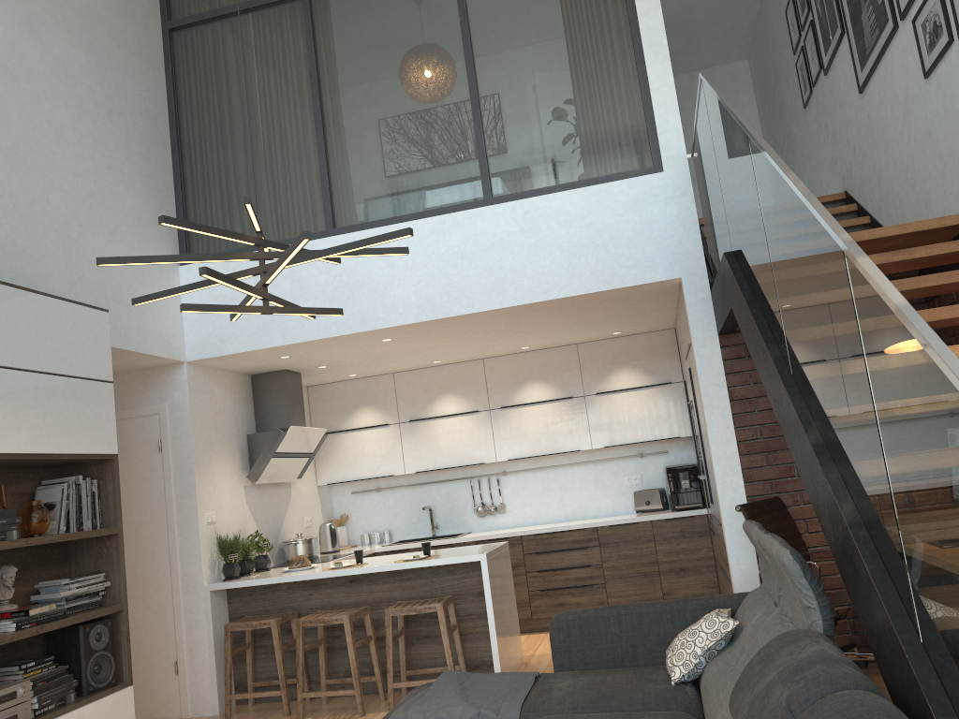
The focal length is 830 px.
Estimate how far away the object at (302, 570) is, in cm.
591.2
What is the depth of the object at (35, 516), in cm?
398.4
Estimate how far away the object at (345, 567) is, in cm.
566.3
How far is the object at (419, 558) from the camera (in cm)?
553.4
